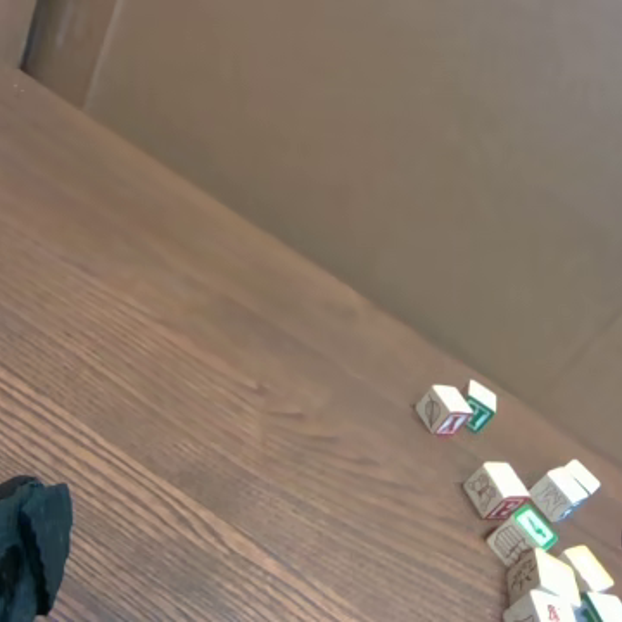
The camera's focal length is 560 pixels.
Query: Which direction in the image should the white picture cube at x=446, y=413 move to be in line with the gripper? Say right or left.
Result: left
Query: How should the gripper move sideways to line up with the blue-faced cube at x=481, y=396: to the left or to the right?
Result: right
